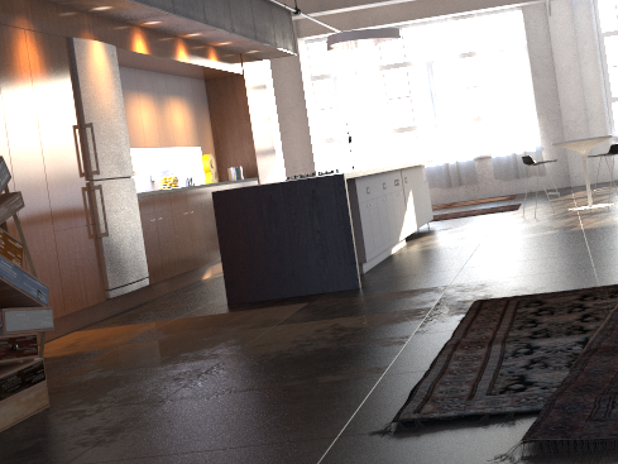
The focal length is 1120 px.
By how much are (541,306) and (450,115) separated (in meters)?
16.3

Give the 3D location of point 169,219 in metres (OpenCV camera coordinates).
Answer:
(-1.41, -0.13, 11.62)

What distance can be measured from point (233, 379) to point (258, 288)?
142 inches

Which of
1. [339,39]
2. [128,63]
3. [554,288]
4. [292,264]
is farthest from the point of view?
[339,39]

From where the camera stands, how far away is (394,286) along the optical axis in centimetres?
903

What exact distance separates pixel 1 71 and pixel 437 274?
3.81 m

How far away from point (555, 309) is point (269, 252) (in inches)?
138

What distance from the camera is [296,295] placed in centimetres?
940

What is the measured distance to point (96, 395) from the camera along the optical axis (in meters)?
6.04

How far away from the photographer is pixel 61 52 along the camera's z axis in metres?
9.57

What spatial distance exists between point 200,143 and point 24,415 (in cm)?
920

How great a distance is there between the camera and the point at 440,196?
22.8 m

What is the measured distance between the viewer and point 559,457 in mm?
3517

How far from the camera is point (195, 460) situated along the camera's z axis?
4249 millimetres

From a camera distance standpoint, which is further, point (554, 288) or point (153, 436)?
point (554, 288)

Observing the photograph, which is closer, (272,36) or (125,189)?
(125,189)

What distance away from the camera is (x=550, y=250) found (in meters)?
10.00

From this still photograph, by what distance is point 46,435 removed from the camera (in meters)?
5.18

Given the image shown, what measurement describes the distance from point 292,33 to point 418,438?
40.8ft

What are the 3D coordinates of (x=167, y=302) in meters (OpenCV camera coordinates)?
(-1.29, 0.65, 10.51)

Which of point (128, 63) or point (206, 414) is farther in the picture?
point (128, 63)

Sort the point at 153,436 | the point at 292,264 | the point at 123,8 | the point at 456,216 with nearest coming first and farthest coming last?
the point at 153,436 → the point at 292,264 → the point at 123,8 → the point at 456,216

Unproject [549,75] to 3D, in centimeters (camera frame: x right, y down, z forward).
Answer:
(483, -315, 2210)
